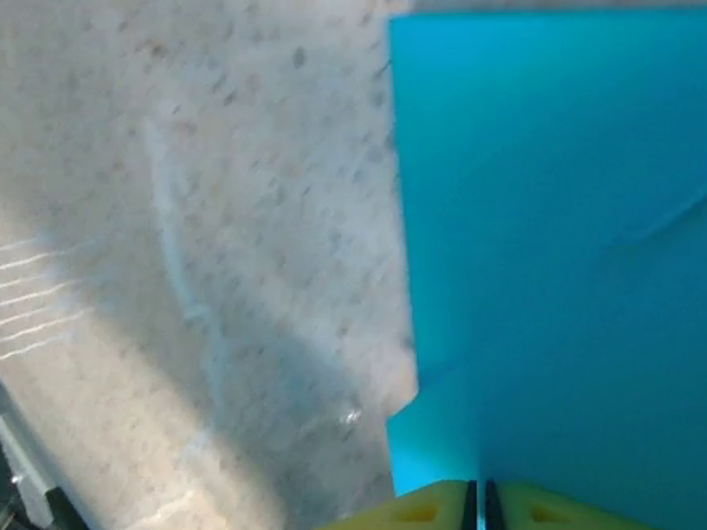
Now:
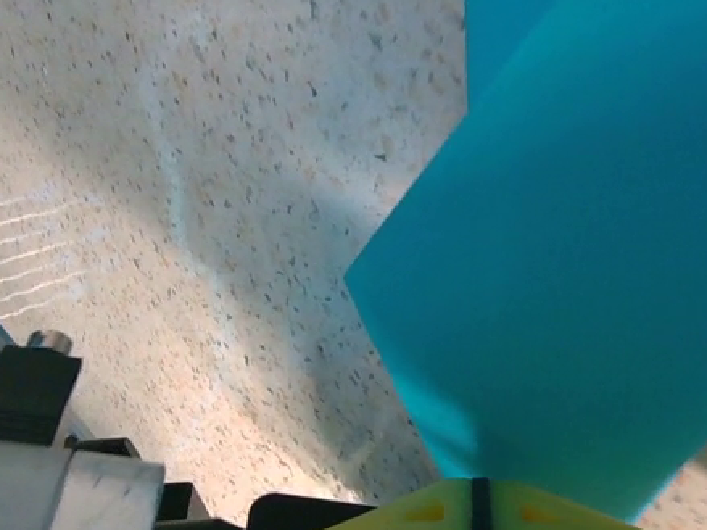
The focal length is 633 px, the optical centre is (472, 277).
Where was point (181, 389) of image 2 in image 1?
[161, 474]
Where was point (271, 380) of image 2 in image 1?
[244, 489]
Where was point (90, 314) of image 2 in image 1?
[79, 386]
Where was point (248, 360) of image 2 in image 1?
[223, 466]
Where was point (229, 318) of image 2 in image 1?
[207, 426]
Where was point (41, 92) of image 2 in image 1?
[38, 186]
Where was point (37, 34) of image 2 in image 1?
[37, 138]
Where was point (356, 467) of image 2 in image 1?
out of view
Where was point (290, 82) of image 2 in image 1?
[262, 247]
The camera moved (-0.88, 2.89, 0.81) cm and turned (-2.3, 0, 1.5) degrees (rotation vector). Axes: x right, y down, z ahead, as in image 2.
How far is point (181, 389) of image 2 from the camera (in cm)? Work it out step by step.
In image 1: (161, 474)
Lens distortion: small
Without the rotation = (161, 474) rotated by (2.3, 0, -1.5) degrees = (170, 454)
Disparity in y = 454 − 389 = 65 px
Pixels from centre = 454 − 277 = 177 px
Depth = (focal length × move down − pixels from centre × move ahead) ÷ disparity = (633 × 2.89 − 177 × 0.81) ÷ 65 = (1829.37 − 143.37) ÷ 65 = 1686 ÷ 65 = 25.9 cm
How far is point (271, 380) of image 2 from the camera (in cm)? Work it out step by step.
In image 1: (244, 489)
Lens distortion: small
Without the rotation = (244, 489) rotated by (2.3, 0, -1.5) degrees = (252, 467)
Disparity in y = 467 − 380 = 87 px
Pixels from centre = 467 − 277 = 190 px
Depth = (focal length × move down − pixels from centre × move ahead) ÷ disparity = (633 × 2.89 − 190 × 0.81) ÷ 87 = (1829.37 − 153.9) ÷ 87 = 1675.47 ÷ 87 = 19.3 cm
